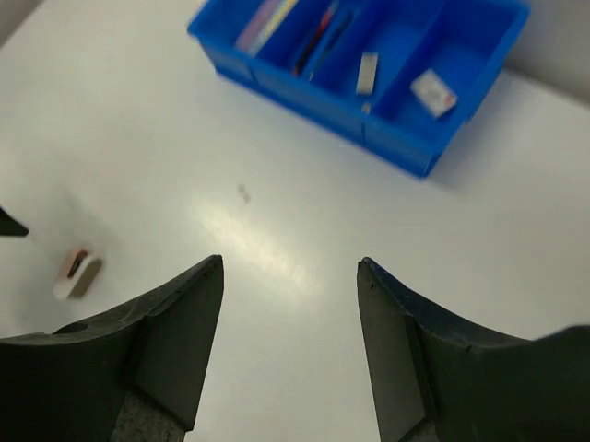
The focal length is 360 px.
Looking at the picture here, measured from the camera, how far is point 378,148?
16.92 inches

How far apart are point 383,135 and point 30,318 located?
19.93 inches

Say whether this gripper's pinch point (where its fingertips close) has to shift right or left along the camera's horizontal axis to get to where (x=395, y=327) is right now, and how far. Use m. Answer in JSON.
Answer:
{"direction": "right", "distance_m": 0.028}

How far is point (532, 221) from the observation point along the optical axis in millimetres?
398

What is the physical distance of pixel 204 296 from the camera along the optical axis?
12.1cm

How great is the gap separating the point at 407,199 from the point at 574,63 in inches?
9.35

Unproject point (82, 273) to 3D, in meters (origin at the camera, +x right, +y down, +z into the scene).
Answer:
(-0.279, 0.070, 0.453)

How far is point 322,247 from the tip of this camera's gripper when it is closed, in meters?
0.284

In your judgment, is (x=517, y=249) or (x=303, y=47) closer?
(x=517, y=249)

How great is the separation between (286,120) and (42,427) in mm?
463

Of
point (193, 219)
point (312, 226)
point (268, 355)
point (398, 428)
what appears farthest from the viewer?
point (193, 219)

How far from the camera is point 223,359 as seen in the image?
0.417 m

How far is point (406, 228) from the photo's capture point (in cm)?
42.0

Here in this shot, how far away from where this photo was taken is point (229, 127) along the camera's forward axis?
1.635 feet

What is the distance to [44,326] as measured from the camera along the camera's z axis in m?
0.468

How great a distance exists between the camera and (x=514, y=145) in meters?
0.424

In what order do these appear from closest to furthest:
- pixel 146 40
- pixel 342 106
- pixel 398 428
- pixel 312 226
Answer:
pixel 398 428 → pixel 342 106 → pixel 312 226 → pixel 146 40

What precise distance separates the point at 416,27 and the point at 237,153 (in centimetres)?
29.2

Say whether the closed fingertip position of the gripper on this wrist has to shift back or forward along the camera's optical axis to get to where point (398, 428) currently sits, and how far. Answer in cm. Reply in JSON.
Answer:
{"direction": "back", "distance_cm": 6.5}

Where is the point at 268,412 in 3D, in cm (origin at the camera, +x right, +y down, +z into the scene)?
(-3.8, 21.3, 39.3)

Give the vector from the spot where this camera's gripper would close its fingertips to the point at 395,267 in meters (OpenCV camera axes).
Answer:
(0.110, 0.037, 0.262)

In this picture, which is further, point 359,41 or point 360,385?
point 359,41

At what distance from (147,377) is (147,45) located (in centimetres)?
61.4

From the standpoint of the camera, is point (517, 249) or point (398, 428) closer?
point (398, 428)

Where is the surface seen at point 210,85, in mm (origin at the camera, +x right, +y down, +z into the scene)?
(-134, -193, 523)

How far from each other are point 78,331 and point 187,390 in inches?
1.74

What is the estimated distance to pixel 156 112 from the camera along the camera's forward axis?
1.729 ft
